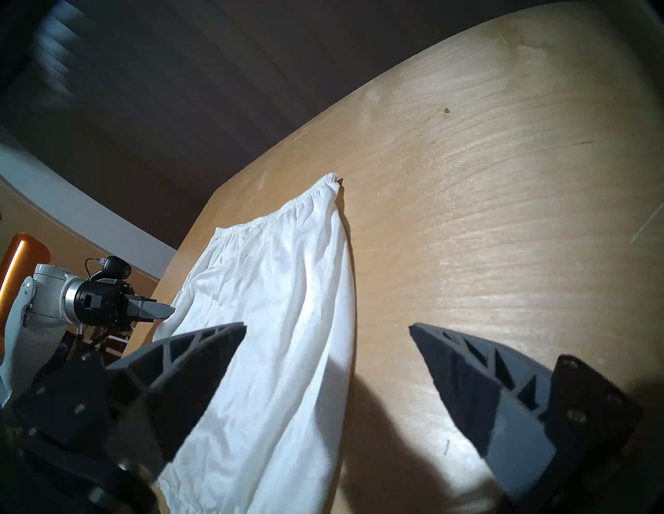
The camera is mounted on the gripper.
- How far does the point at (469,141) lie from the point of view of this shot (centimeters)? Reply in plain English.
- The distance between the lens and the point at (469,141) is 16.3 centimeters.
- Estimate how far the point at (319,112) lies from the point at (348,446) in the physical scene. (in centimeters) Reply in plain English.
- A string stretched from the point at (348,446) to the point at (319,112) would measure 118.1 centimeters.
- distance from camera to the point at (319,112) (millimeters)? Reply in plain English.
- From where the picture was taken, the point at (319,112) is about 1054 millimeters away.
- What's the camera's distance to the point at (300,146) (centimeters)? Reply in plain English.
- The distance from the camera to the point at (300,146) is 41.7 centimeters.
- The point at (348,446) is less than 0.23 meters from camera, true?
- Yes.
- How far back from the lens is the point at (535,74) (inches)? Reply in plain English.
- The range from the camera to the point at (535,74) is 5.8 inches.
